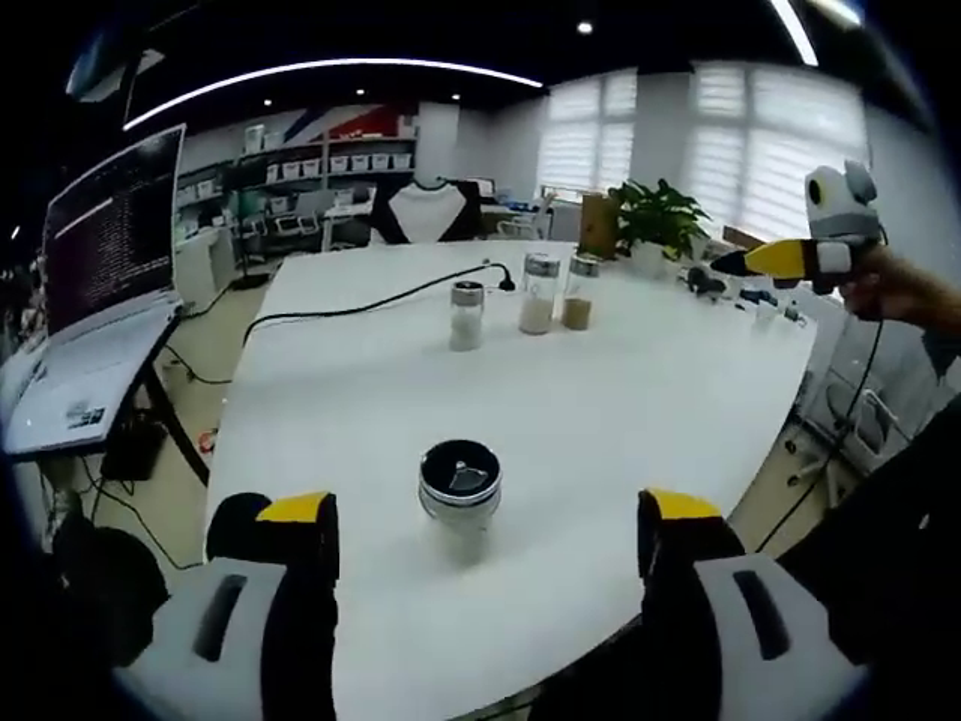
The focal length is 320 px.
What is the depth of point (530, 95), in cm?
359.1
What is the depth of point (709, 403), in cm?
37.5
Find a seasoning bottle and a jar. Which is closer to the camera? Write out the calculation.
Seasoning bottle: pixel (542, 269), depth ≈ 46.0 cm
Jar: pixel (466, 292), depth ≈ 40.7 cm
Depths: 40.7 < 46.0
Closer to the camera: jar
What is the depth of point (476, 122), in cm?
448.5
